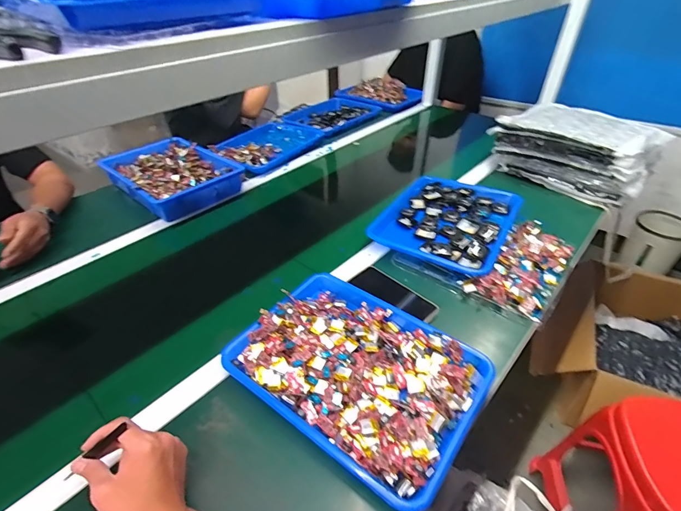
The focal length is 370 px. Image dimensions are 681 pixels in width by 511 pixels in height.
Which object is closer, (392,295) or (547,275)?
(547,275)

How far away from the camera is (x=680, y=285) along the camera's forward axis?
126.5 cm

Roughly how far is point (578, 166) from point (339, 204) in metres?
1.507

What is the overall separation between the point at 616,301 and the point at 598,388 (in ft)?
1.690

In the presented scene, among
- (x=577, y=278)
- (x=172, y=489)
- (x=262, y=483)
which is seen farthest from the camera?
(x=577, y=278)

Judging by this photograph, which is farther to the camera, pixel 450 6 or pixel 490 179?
pixel 490 179

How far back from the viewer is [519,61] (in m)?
1.776

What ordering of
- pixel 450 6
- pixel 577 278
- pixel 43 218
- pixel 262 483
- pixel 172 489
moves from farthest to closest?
pixel 577 278 → pixel 43 218 → pixel 450 6 → pixel 262 483 → pixel 172 489

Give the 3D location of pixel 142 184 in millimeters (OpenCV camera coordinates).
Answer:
(-470, -167, 872)

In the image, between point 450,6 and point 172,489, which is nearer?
point 172,489

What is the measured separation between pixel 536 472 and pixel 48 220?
1379mm

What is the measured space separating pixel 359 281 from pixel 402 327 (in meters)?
0.420

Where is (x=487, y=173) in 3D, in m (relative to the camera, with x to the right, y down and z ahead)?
(0.402, -0.224, 1.036)

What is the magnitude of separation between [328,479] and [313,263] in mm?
399

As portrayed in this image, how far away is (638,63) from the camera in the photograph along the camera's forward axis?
138.5 cm

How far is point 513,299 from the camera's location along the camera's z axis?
0.639 m

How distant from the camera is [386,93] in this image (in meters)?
1.450

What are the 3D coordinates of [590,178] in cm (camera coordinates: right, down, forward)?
(58.4, -18.0, 89.3)

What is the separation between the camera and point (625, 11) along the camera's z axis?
1295 millimetres

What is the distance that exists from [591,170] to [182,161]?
1.016 meters

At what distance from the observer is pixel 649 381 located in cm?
105.7

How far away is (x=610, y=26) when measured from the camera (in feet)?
4.376

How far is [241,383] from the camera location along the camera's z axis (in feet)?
1.694
